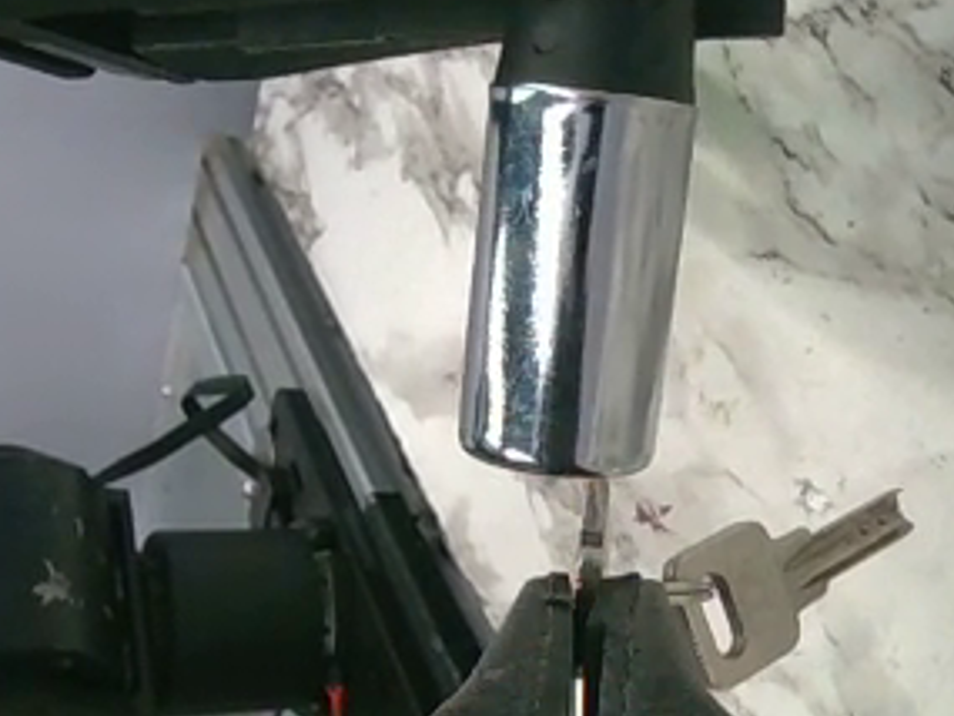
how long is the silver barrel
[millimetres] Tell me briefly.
At its longest, the silver barrel measures roughly 38 millimetres.

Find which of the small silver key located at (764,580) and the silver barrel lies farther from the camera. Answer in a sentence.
Looking at the small silver key located at (764,580) and the silver barrel, the one further back is the small silver key.

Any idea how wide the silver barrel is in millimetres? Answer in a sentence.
The real-world width of the silver barrel is close to 21 millimetres.

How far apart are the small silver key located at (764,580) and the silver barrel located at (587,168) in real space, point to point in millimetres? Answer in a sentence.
Measured point to point, the small silver key located at (764,580) and the silver barrel located at (587,168) are 56 millimetres apart.

